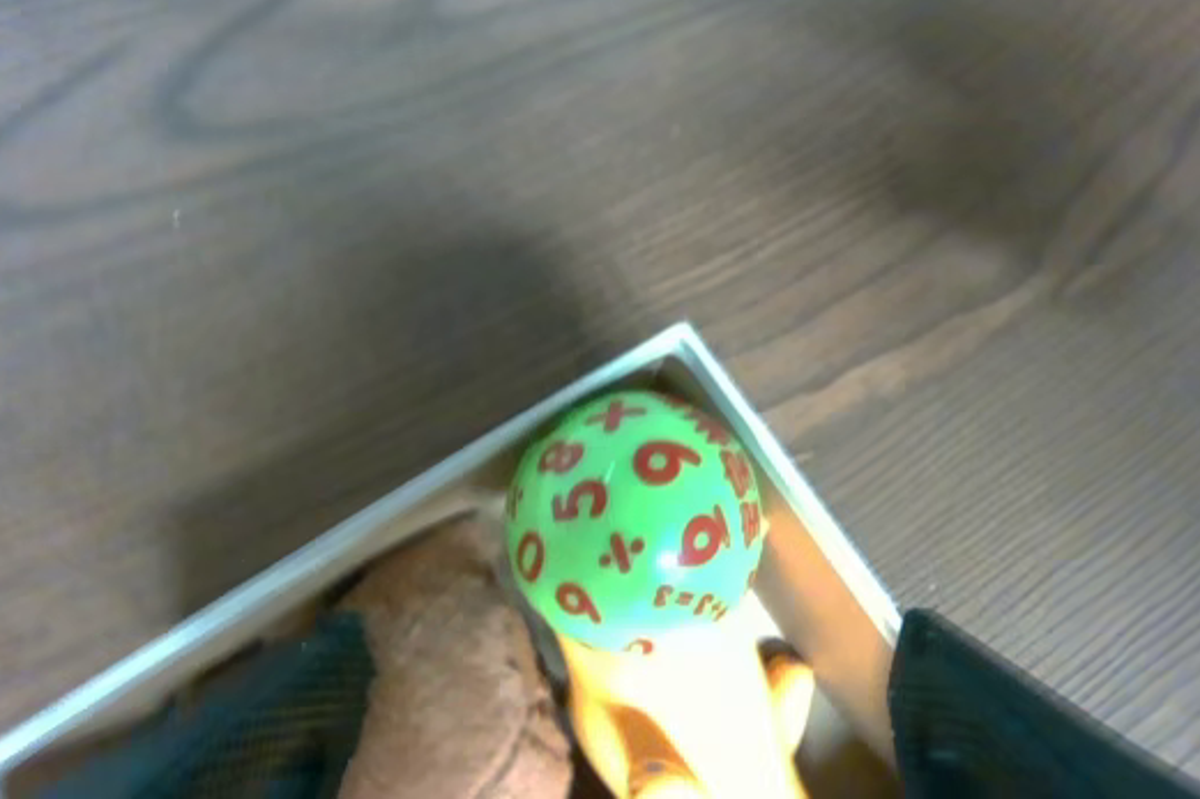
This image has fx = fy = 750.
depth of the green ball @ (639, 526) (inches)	6
